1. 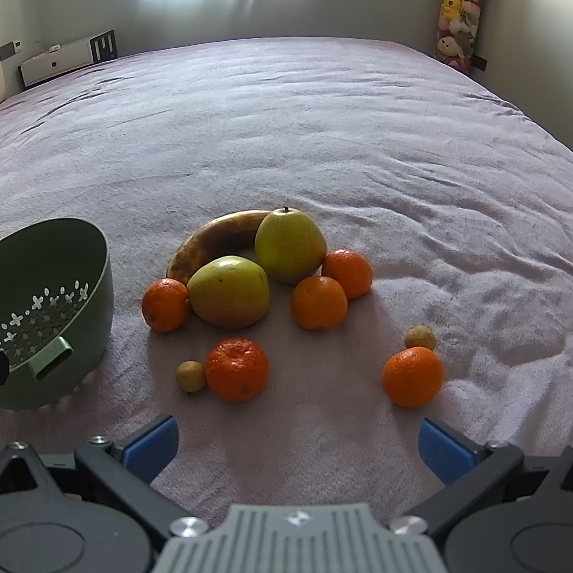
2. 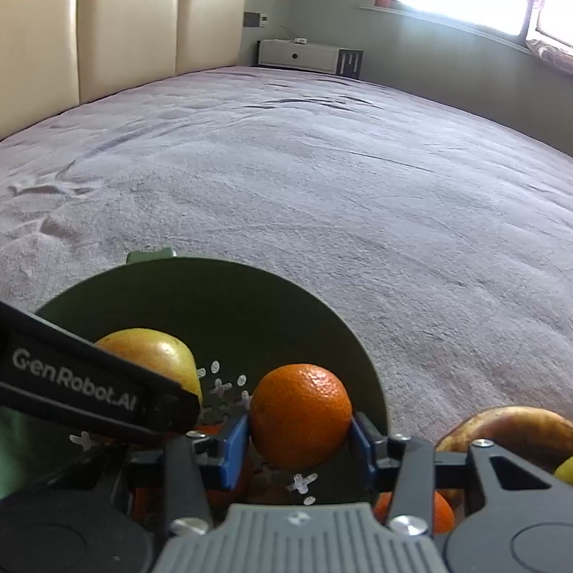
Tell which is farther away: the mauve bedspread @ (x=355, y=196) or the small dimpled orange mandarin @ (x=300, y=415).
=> Ranking the mauve bedspread @ (x=355, y=196) and the small dimpled orange mandarin @ (x=300, y=415) by depth, the farther comes out as the mauve bedspread.
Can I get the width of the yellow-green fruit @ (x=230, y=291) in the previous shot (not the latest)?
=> To fit around the yellow-green fruit @ (x=230, y=291) in the previous shot (not the latest), the fingers should spread 67 mm.
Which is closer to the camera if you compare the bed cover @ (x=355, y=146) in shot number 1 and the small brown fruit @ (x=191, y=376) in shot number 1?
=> Of the small brown fruit @ (x=191, y=376) in shot number 1 and the bed cover @ (x=355, y=146) in shot number 1, the one nearer the lens is the small brown fruit.
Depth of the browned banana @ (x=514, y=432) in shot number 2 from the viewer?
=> The z-distance from the camera to the browned banana @ (x=514, y=432) in shot number 2 is 200 mm.
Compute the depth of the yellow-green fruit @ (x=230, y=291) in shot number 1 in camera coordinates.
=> The photo places the yellow-green fruit @ (x=230, y=291) in shot number 1 at a depth of 286 mm.
